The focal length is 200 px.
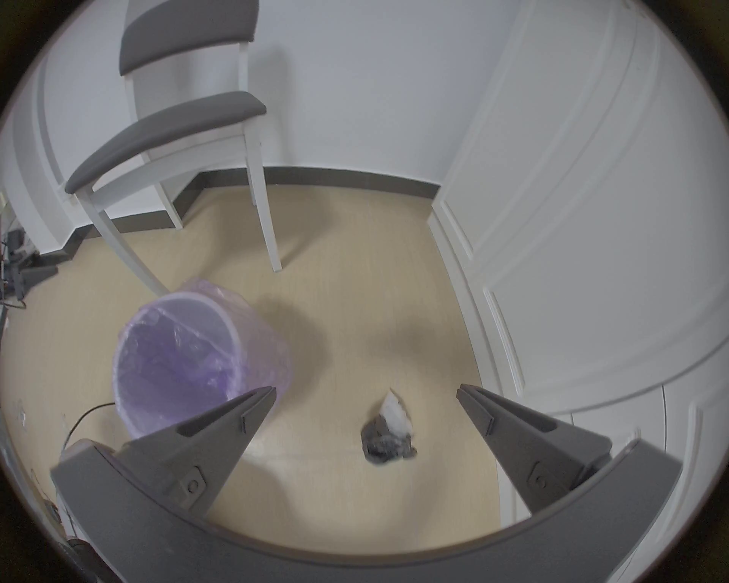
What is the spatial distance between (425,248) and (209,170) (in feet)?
3.33

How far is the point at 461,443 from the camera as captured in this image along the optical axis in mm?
397

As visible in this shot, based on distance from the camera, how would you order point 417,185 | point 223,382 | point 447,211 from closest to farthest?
point 223,382, point 447,211, point 417,185

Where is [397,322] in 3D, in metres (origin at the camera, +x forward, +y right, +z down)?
(0.550, 0.096, 0.086)

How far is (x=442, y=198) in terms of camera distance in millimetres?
676

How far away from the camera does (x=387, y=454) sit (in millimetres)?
270

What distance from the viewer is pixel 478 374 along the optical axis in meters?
0.50

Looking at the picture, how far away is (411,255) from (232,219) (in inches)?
27.39

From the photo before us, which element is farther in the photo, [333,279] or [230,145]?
[333,279]

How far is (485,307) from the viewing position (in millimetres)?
478

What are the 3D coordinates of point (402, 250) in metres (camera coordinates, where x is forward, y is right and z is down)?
(0.706, 0.141, -0.151)

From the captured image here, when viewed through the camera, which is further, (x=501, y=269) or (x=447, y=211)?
(x=447, y=211)

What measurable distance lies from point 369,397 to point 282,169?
0.92 meters

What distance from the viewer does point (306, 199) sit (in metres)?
0.77

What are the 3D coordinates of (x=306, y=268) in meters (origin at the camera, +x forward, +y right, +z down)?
(0.588, -0.174, -0.073)

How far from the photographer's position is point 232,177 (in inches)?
28.08

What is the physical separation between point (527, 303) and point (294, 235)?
70.7cm

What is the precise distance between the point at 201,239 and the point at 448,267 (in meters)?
0.90

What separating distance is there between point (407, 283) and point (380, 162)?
56.7 cm

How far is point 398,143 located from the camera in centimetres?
70.0

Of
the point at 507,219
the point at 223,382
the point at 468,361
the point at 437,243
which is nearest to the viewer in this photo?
the point at 223,382

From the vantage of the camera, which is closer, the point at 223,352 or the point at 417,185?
the point at 223,352

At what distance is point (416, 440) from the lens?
1.282 ft
